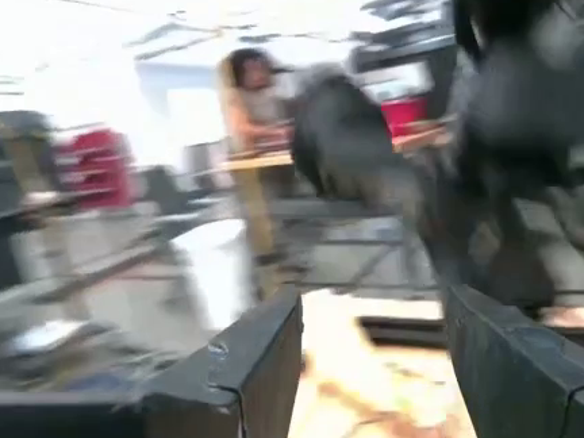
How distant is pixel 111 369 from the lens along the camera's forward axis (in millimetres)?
2926

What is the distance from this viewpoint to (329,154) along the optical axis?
21.6 centimetres

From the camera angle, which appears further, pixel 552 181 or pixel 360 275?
pixel 360 275

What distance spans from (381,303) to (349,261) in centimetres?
280.1

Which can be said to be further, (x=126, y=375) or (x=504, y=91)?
(x=126, y=375)

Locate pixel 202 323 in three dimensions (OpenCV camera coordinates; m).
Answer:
(-0.665, 0.793, 3.386)

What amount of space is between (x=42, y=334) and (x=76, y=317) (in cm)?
26.9

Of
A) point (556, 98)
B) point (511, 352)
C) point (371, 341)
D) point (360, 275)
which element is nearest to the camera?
point (511, 352)

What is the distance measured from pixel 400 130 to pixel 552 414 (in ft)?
9.689

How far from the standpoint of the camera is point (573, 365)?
0.060 m

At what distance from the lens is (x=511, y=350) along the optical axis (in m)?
0.073

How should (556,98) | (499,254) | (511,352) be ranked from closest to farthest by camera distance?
1. (511,352)
2. (556,98)
3. (499,254)

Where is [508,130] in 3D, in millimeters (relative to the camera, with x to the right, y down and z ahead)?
(92, -38, 177)

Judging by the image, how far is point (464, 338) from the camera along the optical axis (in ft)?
0.307

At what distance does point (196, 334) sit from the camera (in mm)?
3217

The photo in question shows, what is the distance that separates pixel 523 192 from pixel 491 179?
0.63 inches

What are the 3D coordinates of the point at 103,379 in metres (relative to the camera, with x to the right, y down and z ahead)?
(-1.157, 0.996, 2.828)

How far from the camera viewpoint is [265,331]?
0.254 ft

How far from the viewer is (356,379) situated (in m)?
0.661

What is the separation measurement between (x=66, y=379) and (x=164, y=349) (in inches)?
23.22

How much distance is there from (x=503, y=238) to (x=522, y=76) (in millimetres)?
74

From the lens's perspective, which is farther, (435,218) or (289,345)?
(435,218)

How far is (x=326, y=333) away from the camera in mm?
796
